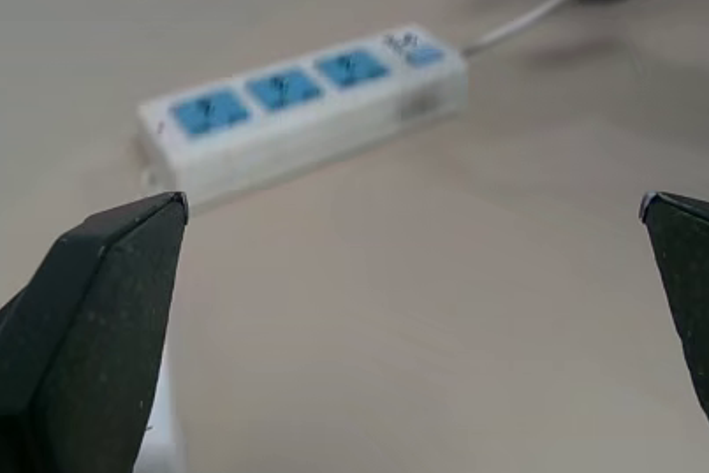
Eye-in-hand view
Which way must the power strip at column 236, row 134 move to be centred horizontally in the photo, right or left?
right

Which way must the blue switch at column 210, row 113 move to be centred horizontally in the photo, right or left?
right

